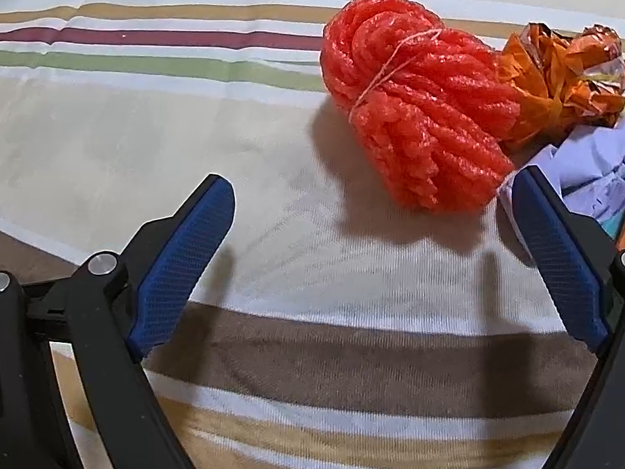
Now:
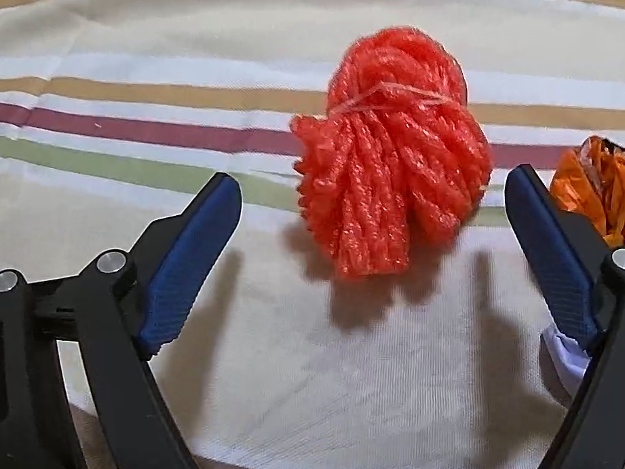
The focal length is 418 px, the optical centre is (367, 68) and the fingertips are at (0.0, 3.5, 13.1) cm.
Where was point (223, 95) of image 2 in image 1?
[233, 10]
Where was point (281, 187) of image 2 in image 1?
[281, 71]
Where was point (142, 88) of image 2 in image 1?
[163, 8]
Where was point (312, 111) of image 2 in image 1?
[308, 19]
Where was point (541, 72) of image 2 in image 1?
[503, 1]
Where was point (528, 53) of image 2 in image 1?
out of view
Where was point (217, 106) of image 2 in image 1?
[228, 18]
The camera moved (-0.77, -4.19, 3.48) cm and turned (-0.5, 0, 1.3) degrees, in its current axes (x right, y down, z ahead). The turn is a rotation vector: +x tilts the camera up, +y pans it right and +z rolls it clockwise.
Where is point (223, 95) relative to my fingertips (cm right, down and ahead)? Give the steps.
Same point in image 1: (233, 10)
Lens distortion: small
Without the rotation = (233, 10) rotated by (0.5, 0, -1.3) degrees = (232, 9)
Disparity in y = 9 − 95 = -86 px
Pixels from centre = 9 − 68 = -59 px
Depth = (focal length × move down − pixels from centre × move ahead) ÷ disparity = (418 × (-4.19) − (-59) × 3.48) ÷ (-86) = (-1751.42 − (-205.32)) ÷ (-86) = -1546.1 ÷ (-86) = 18.0 cm
Right of the camera ≈ -6.5 cm
Down from the camera ≈ 1.2 cm
From the fingertips = (right, down, depth) − fingertips = (-6.5, 1.2, 18.0) − (0.0, 3.5, 13.1) = (-6.5, -2.3, 4.9) cm
Would closing now pinch that exact spot? no
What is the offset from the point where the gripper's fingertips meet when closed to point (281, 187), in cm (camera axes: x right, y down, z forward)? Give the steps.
Same point in image 1: (281, 71)
Lens distortion: small
Without the rotation = (281, 71) rotated by (0.5, 0, -1.3) degrees = (281, 69)
Disparity in y = 69 − 187 = -118 px
Pixels from centre = 69 − 68 = 1 px
Depth = (focal length × move down − pixels from centre × move ahead) ÷ disparity = (418 × (-4.19) − 1 × 3.48) ÷ (-118) = (-1751.42 − 3.48) ÷ (-118) = -1754.9 ÷ (-118) = 14.9 cm
Right of the camera ≈ -3.2 cm
Down from the camera ≈ 4.4 cm
From the fingertips = (right, down, depth) − fingertips = (-3.2, 4.4, 14.9) − (0.0, 3.5, 13.1) = (-3.2, 0.9, 1.8) cm
Would closing now pinch that exact spot? maybe
